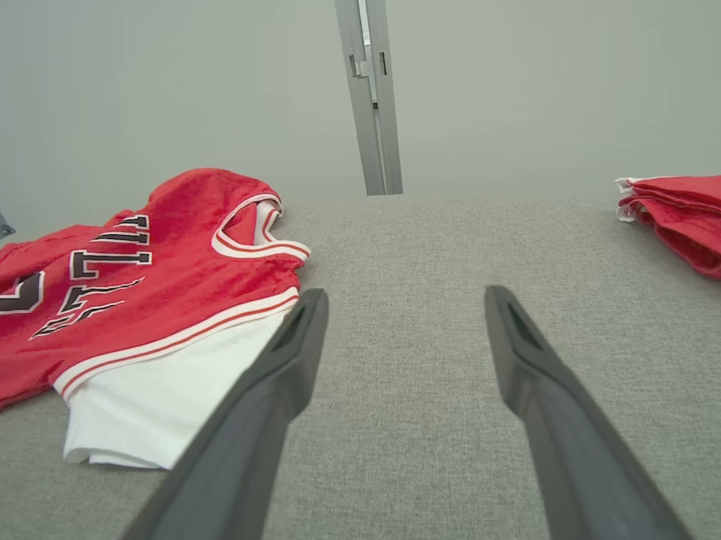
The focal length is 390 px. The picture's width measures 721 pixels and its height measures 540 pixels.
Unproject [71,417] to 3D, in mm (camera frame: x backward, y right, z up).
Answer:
(-236, -167, -86)

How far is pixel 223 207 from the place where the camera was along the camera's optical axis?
424mm

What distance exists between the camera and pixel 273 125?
2.559 ft

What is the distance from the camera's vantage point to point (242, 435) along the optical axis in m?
0.069

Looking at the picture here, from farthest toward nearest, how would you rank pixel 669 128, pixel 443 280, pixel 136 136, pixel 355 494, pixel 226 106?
pixel 136 136, pixel 226 106, pixel 669 128, pixel 443 280, pixel 355 494

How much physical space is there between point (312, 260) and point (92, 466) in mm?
206

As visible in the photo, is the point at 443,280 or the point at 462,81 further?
the point at 462,81

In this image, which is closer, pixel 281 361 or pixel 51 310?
pixel 281 361

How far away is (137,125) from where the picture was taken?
0.842 metres

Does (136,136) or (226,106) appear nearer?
(226,106)

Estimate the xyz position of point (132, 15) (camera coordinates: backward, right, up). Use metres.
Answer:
(-0.720, -0.414, 0.462)

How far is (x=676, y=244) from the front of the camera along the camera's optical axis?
0.285 meters

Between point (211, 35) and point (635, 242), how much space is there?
752 millimetres

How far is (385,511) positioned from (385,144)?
68.0cm

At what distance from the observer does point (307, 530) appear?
7.10 inches

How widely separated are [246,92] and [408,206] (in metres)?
0.490

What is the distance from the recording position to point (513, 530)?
164 millimetres

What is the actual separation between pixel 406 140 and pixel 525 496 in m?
0.671

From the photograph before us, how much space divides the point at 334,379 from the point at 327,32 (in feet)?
2.108

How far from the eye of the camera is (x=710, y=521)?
0.150 metres

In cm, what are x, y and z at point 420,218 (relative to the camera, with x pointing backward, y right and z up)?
(-40.6, 6.2, 5.3)

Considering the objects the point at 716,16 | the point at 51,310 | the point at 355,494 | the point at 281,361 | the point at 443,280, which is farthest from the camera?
the point at 716,16

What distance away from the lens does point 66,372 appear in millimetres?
259
